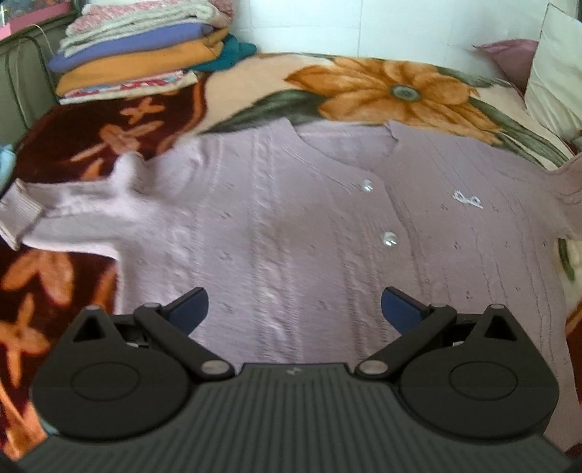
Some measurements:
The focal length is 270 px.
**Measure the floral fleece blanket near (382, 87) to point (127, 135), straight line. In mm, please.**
536 mm

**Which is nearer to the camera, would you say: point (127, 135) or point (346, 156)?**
point (346, 156)

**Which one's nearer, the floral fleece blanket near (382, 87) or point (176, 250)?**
point (176, 250)

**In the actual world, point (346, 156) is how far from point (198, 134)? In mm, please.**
231 mm

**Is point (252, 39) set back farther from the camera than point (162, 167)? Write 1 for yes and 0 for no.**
1

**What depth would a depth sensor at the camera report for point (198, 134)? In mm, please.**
389 mm

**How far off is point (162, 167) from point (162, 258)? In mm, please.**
154 mm

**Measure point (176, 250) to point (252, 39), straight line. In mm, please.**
744 mm

